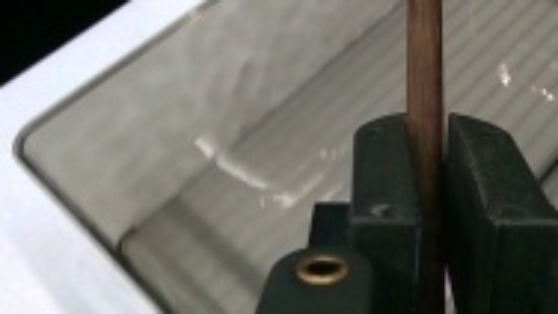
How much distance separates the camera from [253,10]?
281 millimetres

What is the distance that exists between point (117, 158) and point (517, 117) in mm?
173

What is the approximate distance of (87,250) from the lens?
11.73 inches

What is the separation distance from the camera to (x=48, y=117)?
24.2 cm

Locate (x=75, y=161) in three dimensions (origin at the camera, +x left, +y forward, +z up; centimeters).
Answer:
(7.6, 25.9, -0.1)

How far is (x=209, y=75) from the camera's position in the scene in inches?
11.11

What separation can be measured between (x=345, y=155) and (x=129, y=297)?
0.11 meters

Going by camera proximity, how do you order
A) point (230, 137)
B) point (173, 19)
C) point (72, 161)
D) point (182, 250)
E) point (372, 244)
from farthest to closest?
point (173, 19)
point (230, 137)
point (182, 250)
point (72, 161)
point (372, 244)

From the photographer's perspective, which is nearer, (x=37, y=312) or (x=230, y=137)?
(x=37, y=312)

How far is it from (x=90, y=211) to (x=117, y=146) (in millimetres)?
29

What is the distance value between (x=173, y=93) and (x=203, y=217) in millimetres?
56

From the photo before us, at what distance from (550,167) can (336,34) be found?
16.9cm

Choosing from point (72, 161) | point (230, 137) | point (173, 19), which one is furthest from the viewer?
point (173, 19)

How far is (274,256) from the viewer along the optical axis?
0.883ft

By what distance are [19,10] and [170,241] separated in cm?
62.9

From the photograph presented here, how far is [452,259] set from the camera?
0.09m

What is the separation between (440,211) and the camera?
91 millimetres

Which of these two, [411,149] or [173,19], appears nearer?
[411,149]

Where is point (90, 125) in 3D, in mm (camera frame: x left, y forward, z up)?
(70, 256, 12)

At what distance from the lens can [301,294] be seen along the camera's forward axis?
0.07 metres

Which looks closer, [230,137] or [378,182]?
[378,182]

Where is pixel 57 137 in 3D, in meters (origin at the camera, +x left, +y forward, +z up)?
(0.080, 0.248, 0.008)

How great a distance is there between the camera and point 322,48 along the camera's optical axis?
32.0 cm
